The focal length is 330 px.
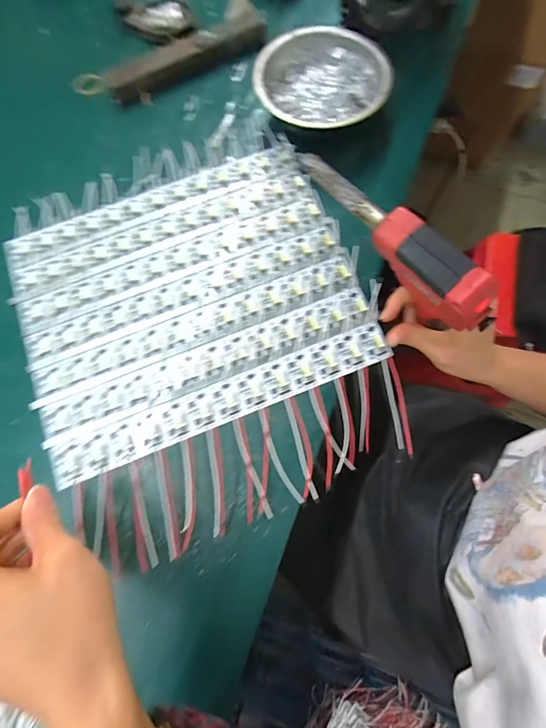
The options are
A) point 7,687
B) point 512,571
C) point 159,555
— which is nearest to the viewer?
point 7,687

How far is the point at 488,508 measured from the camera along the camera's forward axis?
0.265 meters

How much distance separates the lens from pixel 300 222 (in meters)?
0.311

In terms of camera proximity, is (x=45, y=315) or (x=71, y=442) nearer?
(x=71, y=442)

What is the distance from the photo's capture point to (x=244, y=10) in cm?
40.8

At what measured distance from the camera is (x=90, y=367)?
282 mm

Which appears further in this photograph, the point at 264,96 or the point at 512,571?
the point at 264,96

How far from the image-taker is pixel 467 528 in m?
0.270

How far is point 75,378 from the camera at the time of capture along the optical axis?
280 mm

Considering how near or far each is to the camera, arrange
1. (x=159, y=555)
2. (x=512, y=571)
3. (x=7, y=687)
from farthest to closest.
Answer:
1. (x=159, y=555)
2. (x=512, y=571)
3. (x=7, y=687)

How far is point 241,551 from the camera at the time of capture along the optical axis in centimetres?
24.6

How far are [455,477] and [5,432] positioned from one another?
42.4 centimetres

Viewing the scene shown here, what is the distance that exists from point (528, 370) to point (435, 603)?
9.31 inches

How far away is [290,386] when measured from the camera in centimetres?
27.6

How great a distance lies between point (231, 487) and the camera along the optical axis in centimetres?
25.8

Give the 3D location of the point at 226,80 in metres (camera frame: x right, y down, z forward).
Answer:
(-0.053, -0.324, 0.376)

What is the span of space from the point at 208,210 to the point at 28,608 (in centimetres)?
31.4

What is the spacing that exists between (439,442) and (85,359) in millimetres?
376

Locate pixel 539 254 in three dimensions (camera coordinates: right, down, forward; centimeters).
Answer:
(55.2, -22.7, 68.0)

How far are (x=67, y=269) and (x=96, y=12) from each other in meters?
0.398

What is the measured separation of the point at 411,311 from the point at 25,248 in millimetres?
368

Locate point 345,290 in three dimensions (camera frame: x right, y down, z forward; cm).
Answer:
(6.5, -6.5, 29.4)

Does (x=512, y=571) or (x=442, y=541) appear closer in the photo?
(x=512, y=571)
